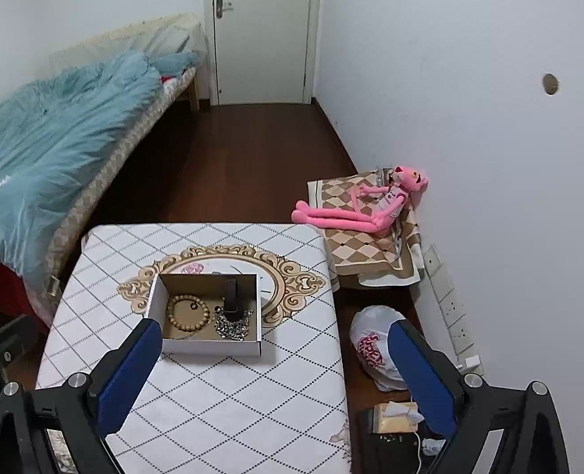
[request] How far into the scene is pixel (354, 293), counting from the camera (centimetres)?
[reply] Approx. 100.3 cm.
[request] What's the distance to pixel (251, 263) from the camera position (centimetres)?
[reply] Approx. 54.9 cm.
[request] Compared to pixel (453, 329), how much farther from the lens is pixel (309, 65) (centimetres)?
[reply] Approx. 143.8 cm.
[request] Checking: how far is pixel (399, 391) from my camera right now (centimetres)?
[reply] Approx. 76.2 cm.
